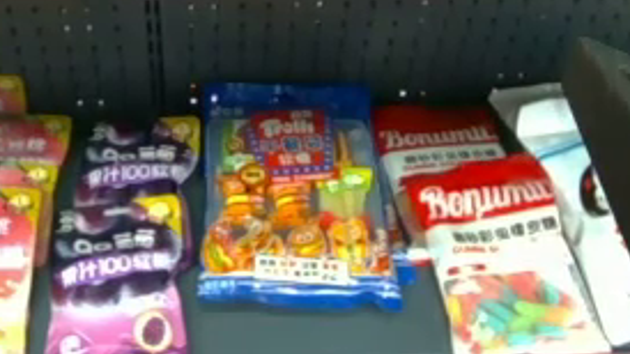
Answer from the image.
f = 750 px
the surface at [523, 279] distance from viewpoint = 63.9 cm
the surface at [263, 86] depth from viewpoint = 72.7 cm
estimated depth of the surface at [90, 3] = 64.7 cm
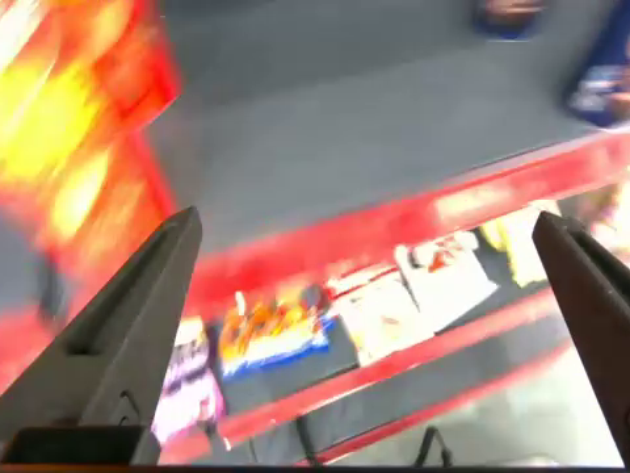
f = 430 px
the surface at [624, 157] distance from viewpoint = 33.5 cm
the surface at [281, 404] depth from viewpoint = 62.9 cm
estimated depth of the surface at [567, 273] = 10.5 cm
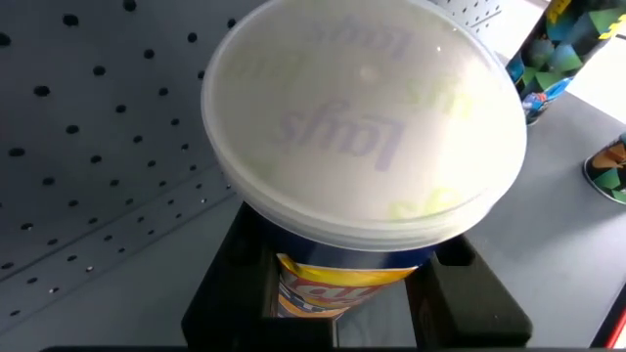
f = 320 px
the surface at [190, 115] distance from viewpoint = 23.2 cm
the surface at [577, 168] depth from viewpoint = 35.1 cm
estimated depth of the surface at [239, 294] = 7.0 cm
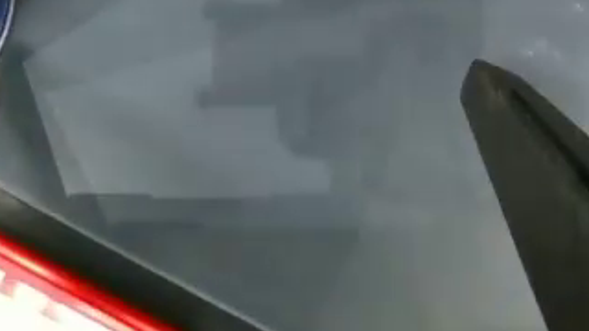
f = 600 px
the surface at [324, 103] distance from viewpoint = 14.4 cm
the surface at [192, 197] depth from viewpoint = 14.0 cm
estimated depth of the surface at [415, 142] = 14.7 cm
